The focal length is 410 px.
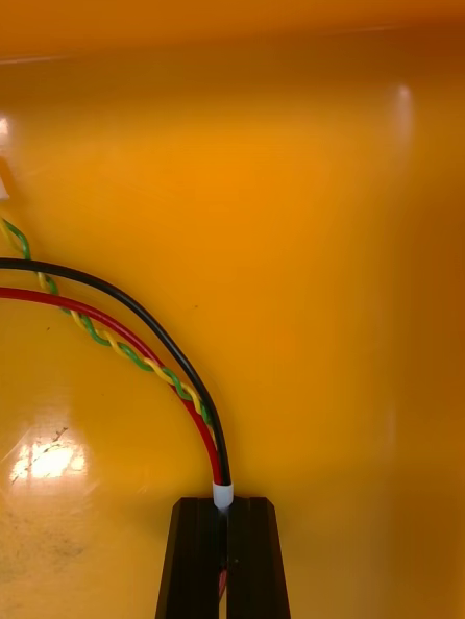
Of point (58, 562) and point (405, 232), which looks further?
point (58, 562)

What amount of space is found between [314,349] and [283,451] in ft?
0.086

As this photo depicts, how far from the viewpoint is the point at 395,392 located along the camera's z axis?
0.296 feet

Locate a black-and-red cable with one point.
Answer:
(198, 416)

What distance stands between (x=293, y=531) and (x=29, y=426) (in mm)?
68

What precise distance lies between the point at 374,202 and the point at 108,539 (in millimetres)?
99

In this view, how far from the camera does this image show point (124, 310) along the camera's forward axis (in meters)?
0.083

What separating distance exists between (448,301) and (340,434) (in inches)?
1.45

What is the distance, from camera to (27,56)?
0.068 meters

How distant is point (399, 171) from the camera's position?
2.97 inches

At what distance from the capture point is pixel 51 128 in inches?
2.80

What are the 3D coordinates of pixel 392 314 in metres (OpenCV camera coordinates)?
(0.033, 0.001, 0.084)

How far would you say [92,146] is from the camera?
0.072m

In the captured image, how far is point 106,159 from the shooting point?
73 mm

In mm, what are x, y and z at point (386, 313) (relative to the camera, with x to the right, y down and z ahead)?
(31, 1, 84)

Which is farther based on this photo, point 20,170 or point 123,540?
point 123,540

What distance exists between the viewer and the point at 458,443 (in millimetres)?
95

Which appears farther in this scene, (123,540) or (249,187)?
(123,540)
